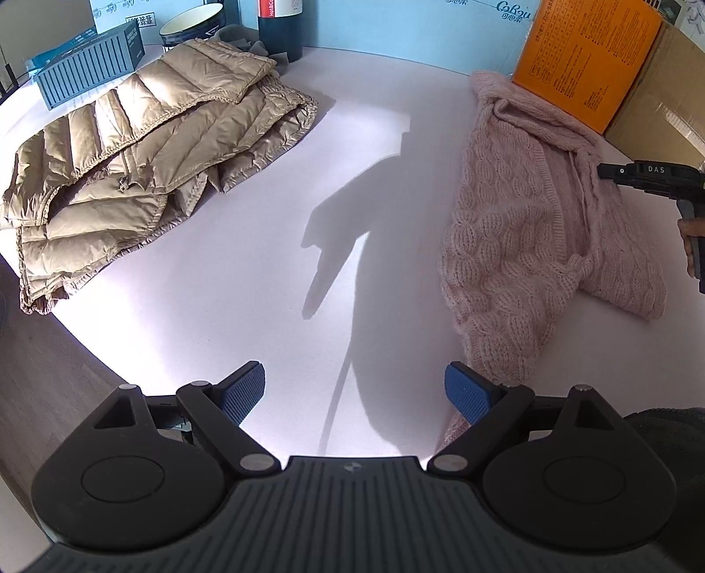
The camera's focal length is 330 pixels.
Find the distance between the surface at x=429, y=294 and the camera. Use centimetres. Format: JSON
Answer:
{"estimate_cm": 22}
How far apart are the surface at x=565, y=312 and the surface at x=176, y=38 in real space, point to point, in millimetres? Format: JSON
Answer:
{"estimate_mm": 591}
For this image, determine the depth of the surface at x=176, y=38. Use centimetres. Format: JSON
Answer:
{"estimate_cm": 33}
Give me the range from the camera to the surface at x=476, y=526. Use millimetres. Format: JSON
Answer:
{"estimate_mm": 41}
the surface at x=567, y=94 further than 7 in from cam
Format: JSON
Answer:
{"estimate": true}
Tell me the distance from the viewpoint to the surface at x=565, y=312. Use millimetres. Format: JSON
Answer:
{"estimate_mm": 219}
